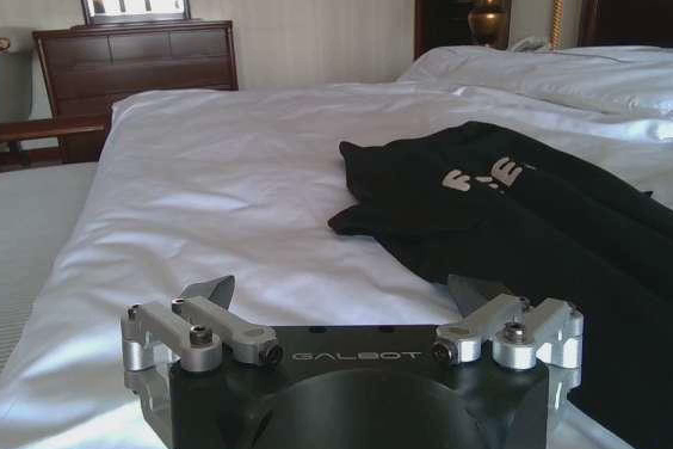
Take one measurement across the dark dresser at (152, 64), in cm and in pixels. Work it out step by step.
True size ≈ 114.5 cm
Endpoints: (44, 74), (234, 57)
Apparent size = sqrt((234 - 44)^2 + (74 - 57)^2) = 191 px
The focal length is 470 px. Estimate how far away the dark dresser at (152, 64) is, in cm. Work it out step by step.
Distance from the camera = focal length * true size / apparent size = 470 * 114.5 / 191 = 281.8 cm
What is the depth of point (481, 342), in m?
0.13
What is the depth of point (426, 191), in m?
0.61
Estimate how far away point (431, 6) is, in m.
3.75
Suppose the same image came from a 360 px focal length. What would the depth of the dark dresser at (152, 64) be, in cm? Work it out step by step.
Distance from the camera = focal length * true size / apparent size = 360 * 114.5 / 191 = 215.8 cm
